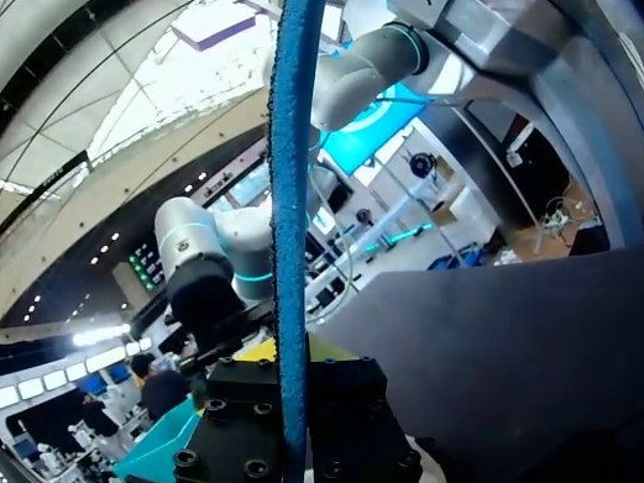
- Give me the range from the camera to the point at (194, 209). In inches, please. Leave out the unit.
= 15.3
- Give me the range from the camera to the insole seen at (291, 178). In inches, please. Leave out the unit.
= 2.0
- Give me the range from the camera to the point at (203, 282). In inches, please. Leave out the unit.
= 8.8
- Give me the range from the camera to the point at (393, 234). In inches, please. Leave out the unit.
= 194.9
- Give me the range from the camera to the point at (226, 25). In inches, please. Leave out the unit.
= 58.7
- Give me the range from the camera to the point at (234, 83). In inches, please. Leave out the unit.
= 182.0
